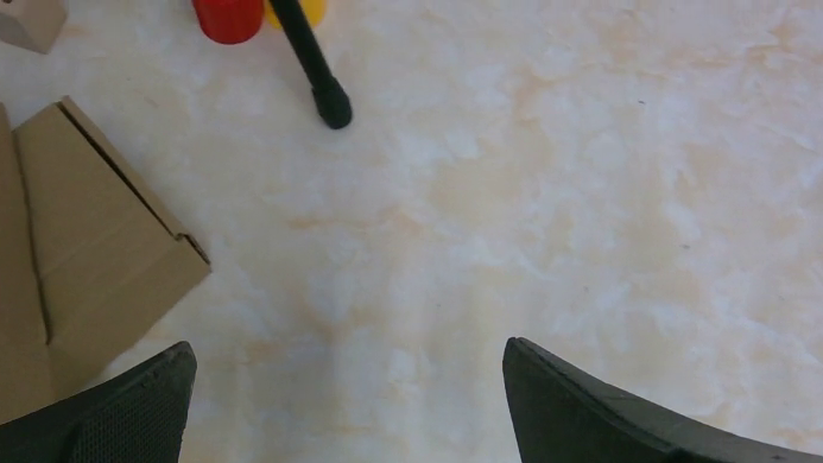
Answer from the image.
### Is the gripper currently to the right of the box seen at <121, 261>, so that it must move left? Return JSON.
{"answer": true}

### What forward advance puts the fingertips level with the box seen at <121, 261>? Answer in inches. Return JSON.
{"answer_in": 2.6}

